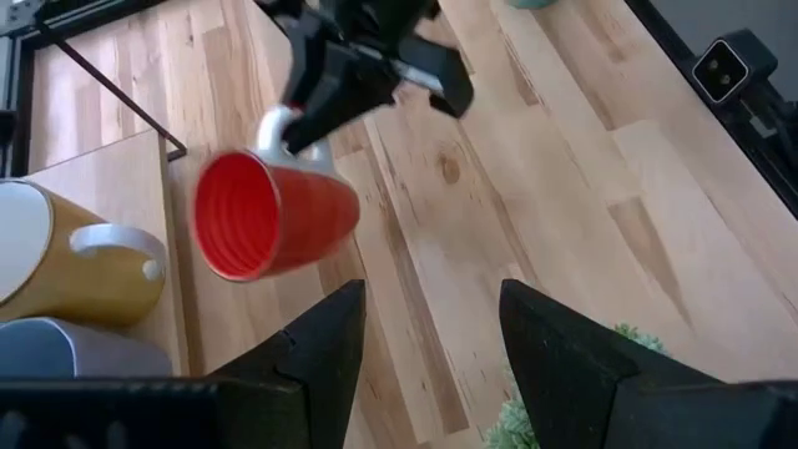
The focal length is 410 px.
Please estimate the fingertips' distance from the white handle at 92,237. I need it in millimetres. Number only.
256
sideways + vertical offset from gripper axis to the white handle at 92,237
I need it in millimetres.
left 209, down 38
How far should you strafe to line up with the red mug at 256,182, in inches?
left 4.4
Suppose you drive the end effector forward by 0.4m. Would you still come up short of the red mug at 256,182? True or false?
false
